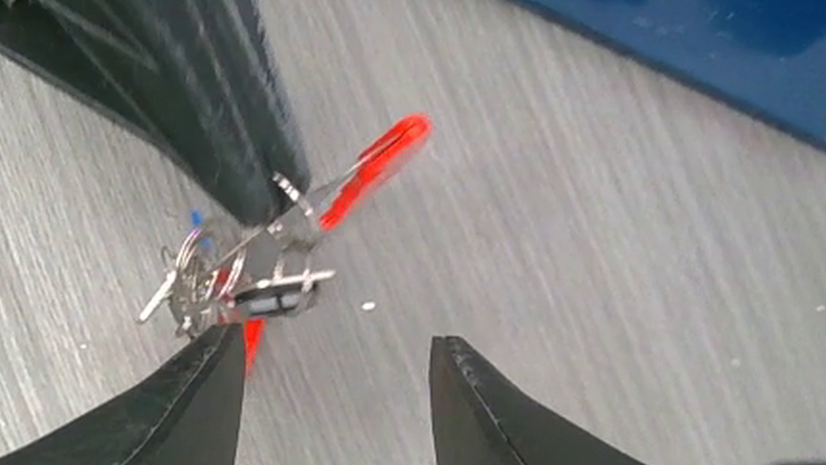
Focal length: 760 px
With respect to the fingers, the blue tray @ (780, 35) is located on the right.
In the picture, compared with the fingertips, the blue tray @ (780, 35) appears higher.
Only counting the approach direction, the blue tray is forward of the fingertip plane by 296mm.
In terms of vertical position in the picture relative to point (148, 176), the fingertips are further down.
